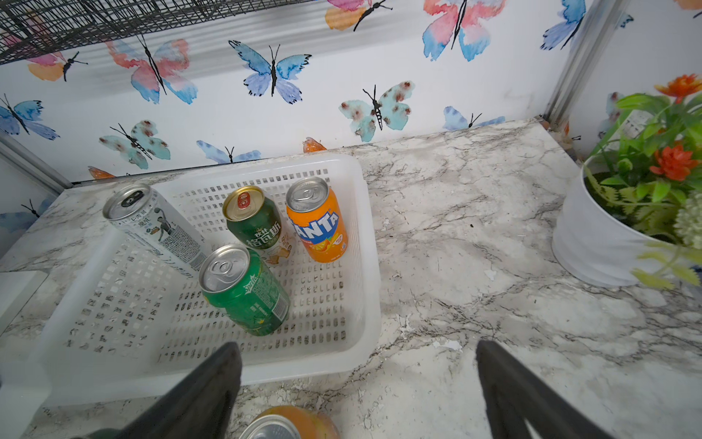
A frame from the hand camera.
finger-to-orange Fanta can seen at (x=310, y=198) gap:
21.5 centimeters
the tall silver can seen at (x=137, y=209) offset from the fingertips along pointing direction:
18.6 centimeters
the basket seen at (x=132, y=328) fingertip range:
35.2 centimeters
distance from camera to the green can seen at (x=240, y=285):
24.2 centimeters
